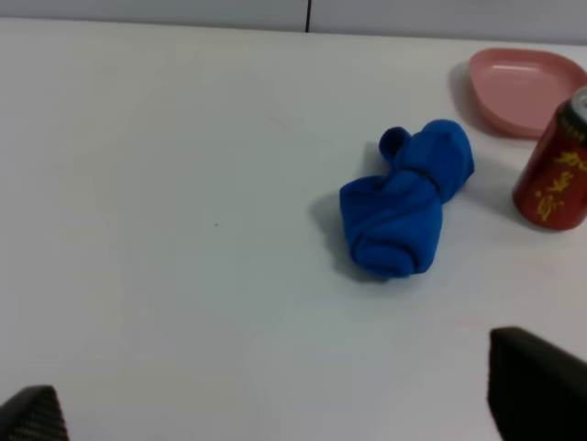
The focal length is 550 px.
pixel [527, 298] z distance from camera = 46.4 centimetres
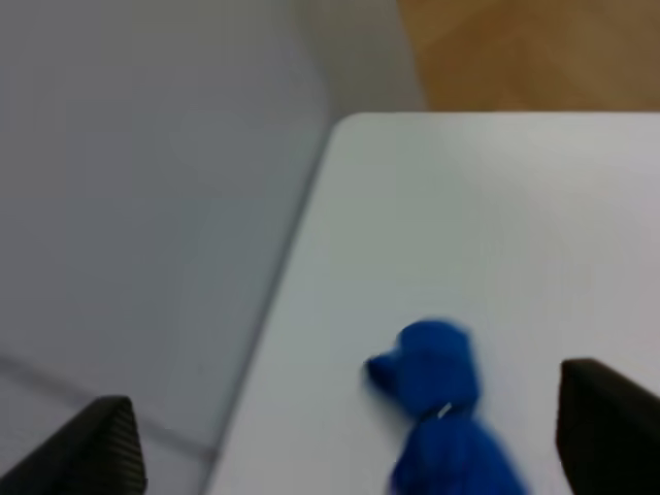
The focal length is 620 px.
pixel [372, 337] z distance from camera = 56.0 centimetres
